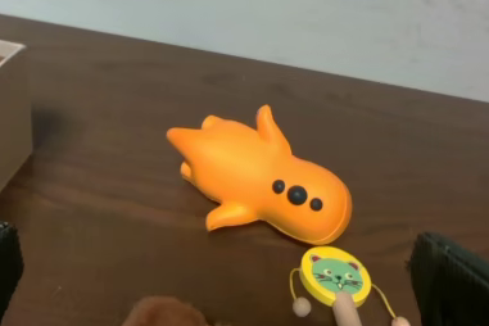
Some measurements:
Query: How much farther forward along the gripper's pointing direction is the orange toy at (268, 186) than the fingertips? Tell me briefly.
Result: 18.0 centimeters or so.
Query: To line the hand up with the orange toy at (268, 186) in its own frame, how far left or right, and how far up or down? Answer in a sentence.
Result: The gripper should go 4.0 centimeters to the right and 10.7 centimeters down.
